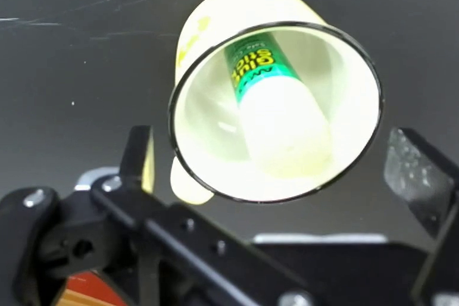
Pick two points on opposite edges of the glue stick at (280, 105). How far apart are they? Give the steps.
Physical span ≈ 3.1 cm
Edges: (239, 118), (313, 96)
Span in the image = √((313 − 239)² + (118 − 96)²) = 77 px
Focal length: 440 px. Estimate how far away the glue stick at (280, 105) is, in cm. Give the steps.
Depth = focal length × physical span ÷ span in the image = 440 × 3.1 ÷ 77 = 17.7 cm
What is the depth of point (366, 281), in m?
0.084
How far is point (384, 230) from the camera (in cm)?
35.4
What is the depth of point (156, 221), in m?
0.092
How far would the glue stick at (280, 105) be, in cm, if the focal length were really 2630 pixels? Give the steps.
Depth = focal length × physical span ÷ span in the image = 2630 × 3.1 ÷ 77 = 105.9 cm
